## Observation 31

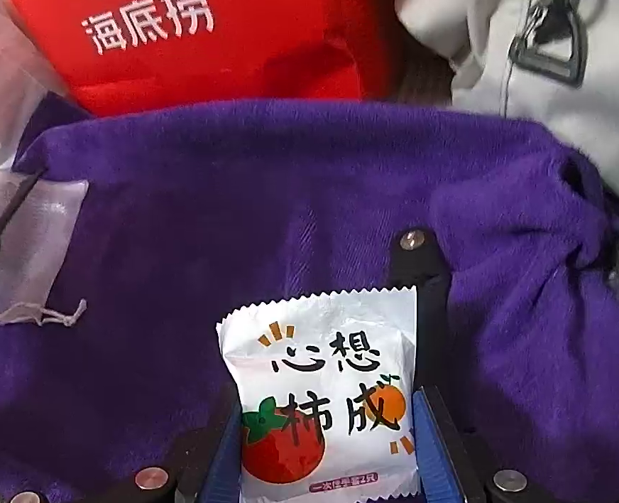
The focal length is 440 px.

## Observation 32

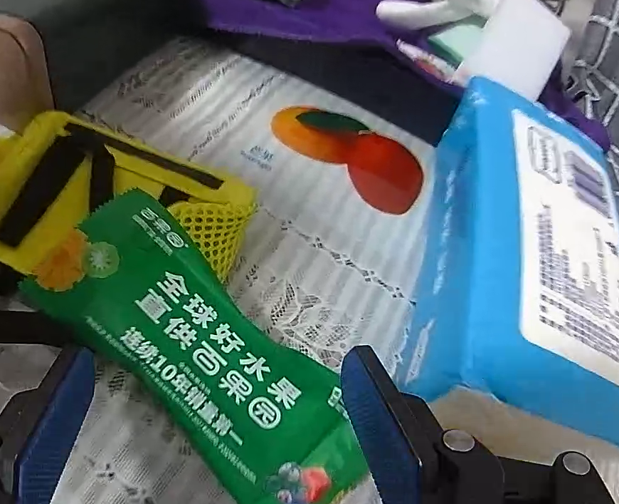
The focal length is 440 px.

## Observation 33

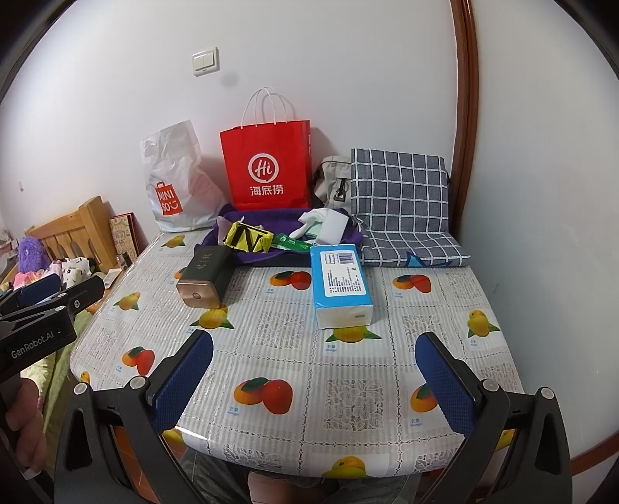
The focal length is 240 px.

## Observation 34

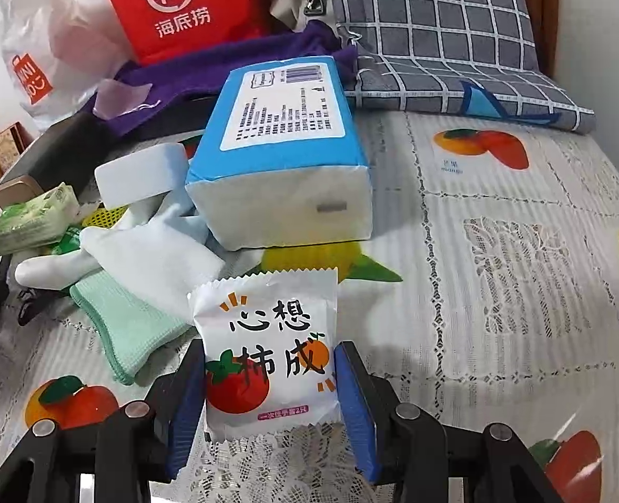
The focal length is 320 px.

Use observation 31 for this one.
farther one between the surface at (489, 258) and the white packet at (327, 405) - the surface at (489, 258)
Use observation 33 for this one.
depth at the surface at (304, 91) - 0.564 m
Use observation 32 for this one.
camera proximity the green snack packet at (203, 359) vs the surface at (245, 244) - the green snack packet at (203, 359)
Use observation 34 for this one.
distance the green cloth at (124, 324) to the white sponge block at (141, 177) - 0.086 m
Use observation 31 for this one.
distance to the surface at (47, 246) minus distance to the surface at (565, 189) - 0.118 m
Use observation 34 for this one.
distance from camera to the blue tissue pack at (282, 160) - 0.145 m
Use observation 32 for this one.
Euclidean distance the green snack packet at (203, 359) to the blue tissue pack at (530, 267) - 0.108 m
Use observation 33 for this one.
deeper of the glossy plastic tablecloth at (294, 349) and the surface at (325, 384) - the glossy plastic tablecloth at (294, 349)
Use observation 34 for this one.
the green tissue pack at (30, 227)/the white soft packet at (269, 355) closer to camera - the white soft packet
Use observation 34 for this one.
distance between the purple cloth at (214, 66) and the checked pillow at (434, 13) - 0.320 m
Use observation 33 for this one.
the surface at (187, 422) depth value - 0.244 m
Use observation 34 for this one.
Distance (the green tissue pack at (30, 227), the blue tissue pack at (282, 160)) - 0.176 m
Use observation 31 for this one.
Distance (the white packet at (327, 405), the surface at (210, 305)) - 0.097 m
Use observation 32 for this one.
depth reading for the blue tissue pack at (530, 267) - 0.130 m
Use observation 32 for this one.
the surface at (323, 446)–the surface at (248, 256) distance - 0.080 m
